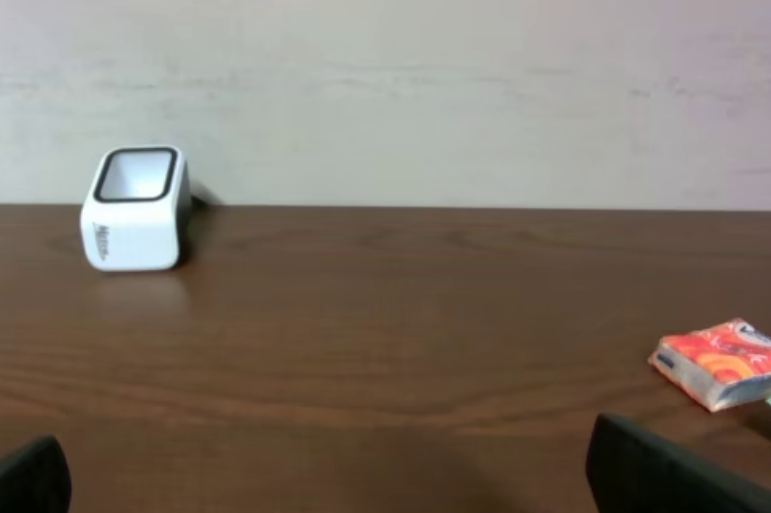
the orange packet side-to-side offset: 0.255 m right.
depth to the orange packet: 0.317 m.
